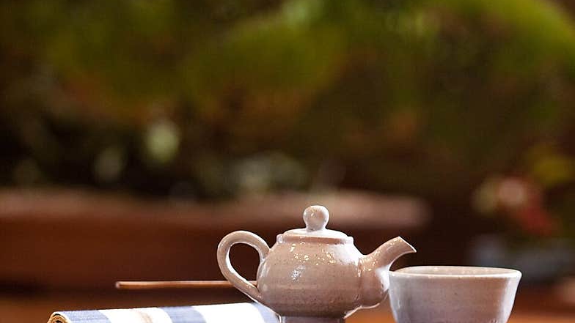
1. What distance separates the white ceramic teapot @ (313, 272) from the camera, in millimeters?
1616
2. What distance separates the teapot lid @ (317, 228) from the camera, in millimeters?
1653
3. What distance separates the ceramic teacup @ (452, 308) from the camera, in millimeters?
1599
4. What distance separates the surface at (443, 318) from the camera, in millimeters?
1603
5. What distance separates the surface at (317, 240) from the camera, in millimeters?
1632
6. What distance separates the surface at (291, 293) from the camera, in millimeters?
1619
